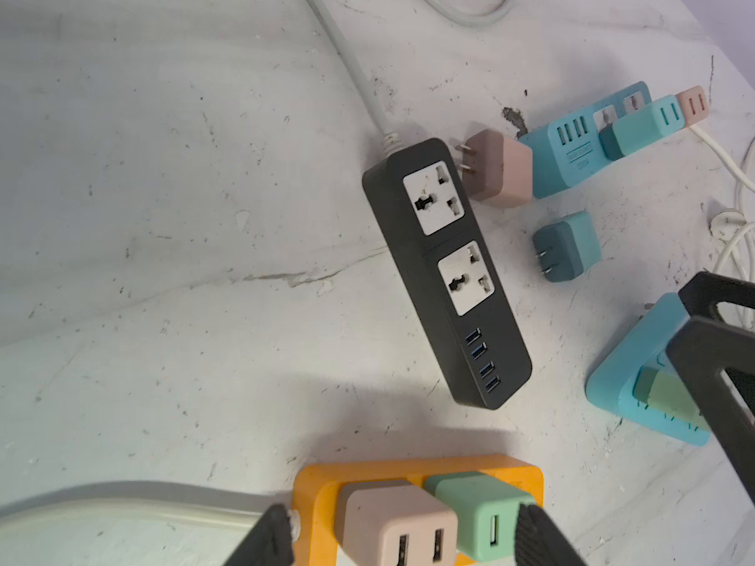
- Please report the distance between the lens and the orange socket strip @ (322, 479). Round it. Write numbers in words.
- Twenty-one centimetres
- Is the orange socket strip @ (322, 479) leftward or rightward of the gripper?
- Left
